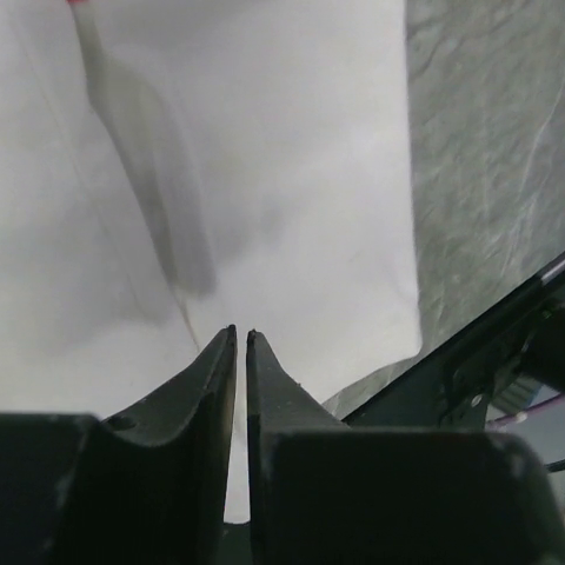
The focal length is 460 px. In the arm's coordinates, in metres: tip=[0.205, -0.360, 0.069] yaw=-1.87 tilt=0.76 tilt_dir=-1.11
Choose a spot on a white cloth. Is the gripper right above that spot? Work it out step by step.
White cloth: pixel (71, 246)
Going straight down, the gripper lands at: (174, 288)
Offset right in the picture ≈ -0.037 m
Offset up in the picture ≈ 0.025 m
Picture right, in the arm's axes = (cos(yaw), sin(yaw)) = (cos(-1.87), sin(-1.87)) = (-0.295, -0.956)
Picture up, in the arm's axes = (-sin(yaw), cos(yaw)) = (0.956, -0.295)
Move = offset right × picture right + offset up × picture up = -0.037 × (-0.295, -0.956) + 0.025 × (0.956, -0.295) = (0.035, 0.028) m
Target = tip + move = (0.205, -0.360) + (0.035, 0.028) = (0.240, -0.332) m
Distance to move = √(0.035² + 0.028²) = 0.045 m
Lined up (within 0.02 m)? 0.045 ≥ 0.02, so no
